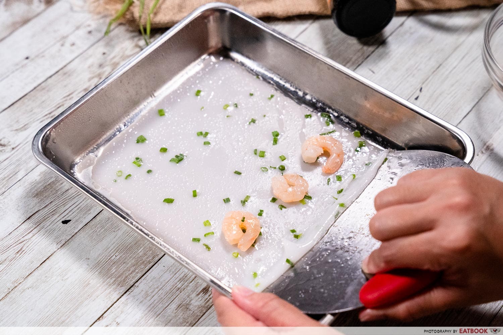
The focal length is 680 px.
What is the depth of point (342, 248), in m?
0.57
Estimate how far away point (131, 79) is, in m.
0.67
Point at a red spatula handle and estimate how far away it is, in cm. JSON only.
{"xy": [395, 286], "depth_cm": 50.4}
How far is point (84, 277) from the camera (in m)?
0.60
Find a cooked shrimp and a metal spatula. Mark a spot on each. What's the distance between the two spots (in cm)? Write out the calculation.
Cooked shrimp: at (318, 149), depth ≈ 63.4 cm
Metal spatula: at (354, 243), depth ≈ 56.5 cm
Difference across the image ≈ 8.3 cm
Depth difference = 63.4 - 56.5 = 6.9 cm
Total distance = √(difference across the image² + depth difference²) = √(8.3² + 6.9²) = 10.8 cm
